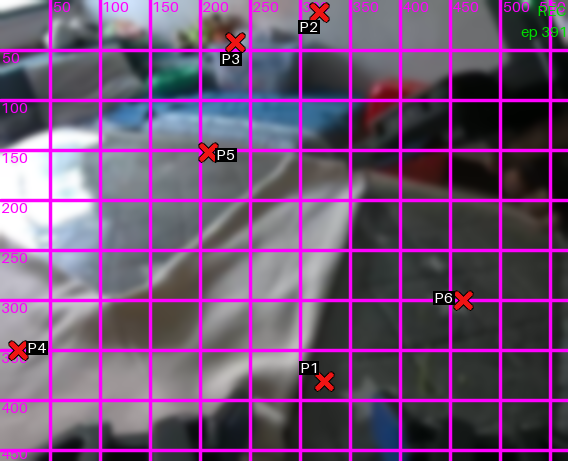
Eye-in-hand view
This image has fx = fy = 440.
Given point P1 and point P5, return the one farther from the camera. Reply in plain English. Point P5 sits farther back.
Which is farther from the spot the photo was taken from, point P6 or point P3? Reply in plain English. I think point P3.
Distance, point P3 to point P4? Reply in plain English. I get 205.2 cm.
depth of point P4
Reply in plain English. 20.0 cm, roughly.
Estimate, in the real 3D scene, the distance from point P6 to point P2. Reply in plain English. The distance is about 203.0 cm.
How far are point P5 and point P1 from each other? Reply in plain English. It's about 32.9 cm.
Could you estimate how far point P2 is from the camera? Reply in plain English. 193.2 cm from the camera.
